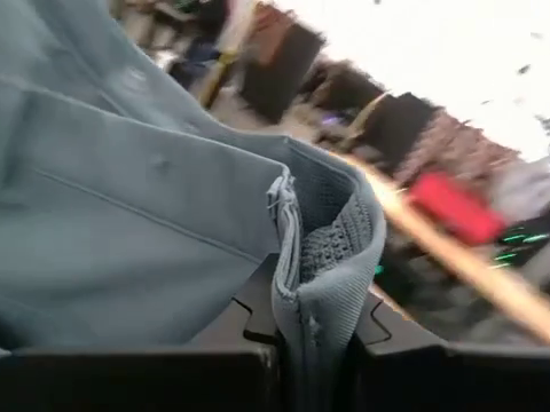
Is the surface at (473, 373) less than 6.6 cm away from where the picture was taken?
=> Yes
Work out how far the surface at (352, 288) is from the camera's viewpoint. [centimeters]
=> 6.9 cm
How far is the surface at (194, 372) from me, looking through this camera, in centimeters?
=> 3.4 cm
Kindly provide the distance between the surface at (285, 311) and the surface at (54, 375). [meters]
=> 0.040 m
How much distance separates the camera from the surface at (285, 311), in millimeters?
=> 67 mm
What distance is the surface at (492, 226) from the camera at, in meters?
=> 2.276 m
